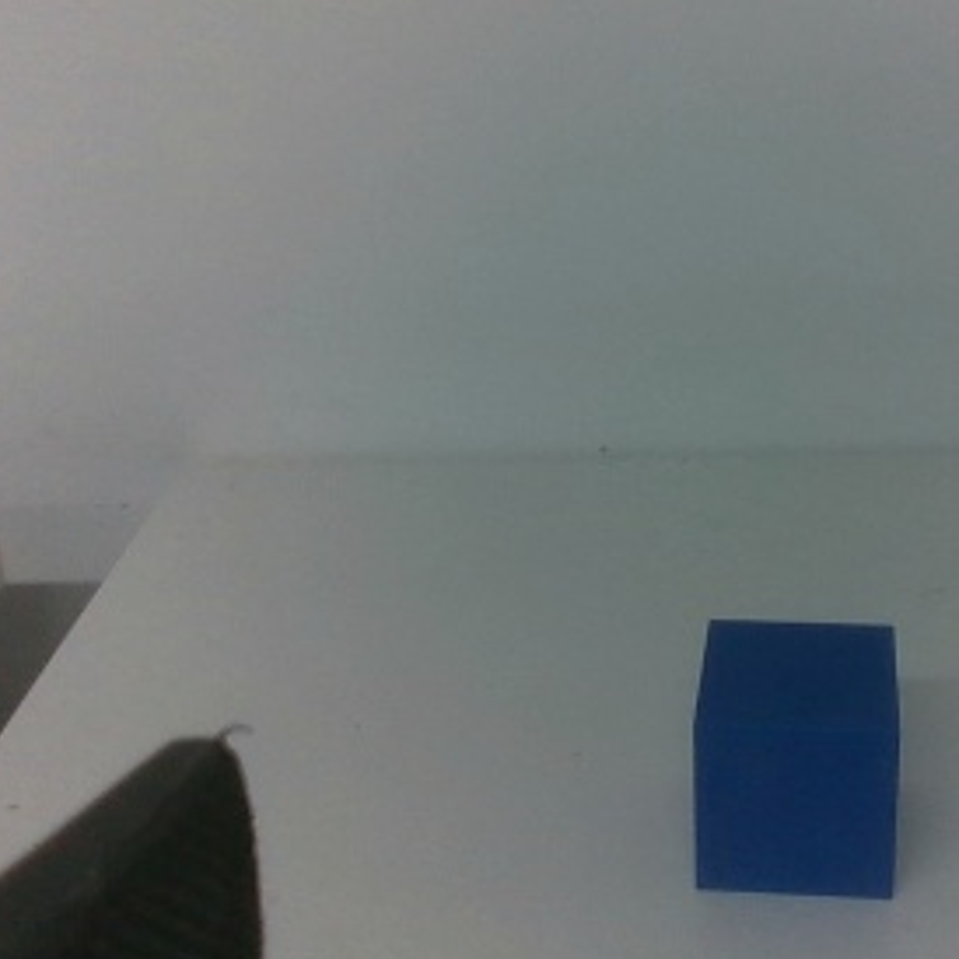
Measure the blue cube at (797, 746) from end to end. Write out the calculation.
True span ≈ 6.8 cm
Edges: (793, 892), (801, 623)
Span in pixels = √((801 - 793)² + (892 - 623)²) = 269 px
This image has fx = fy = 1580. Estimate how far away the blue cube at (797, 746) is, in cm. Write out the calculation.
Depth = focal length · true span / span in pixels = 1580 · 6.8 / 269 = 39.9 cm
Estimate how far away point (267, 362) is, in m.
0.634
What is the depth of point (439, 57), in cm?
58.4
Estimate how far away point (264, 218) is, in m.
0.609
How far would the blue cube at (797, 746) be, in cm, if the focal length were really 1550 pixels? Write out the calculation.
Depth = focal length · true span / span in pixels = 1550 · 6.8 / 269 = 39.2 cm
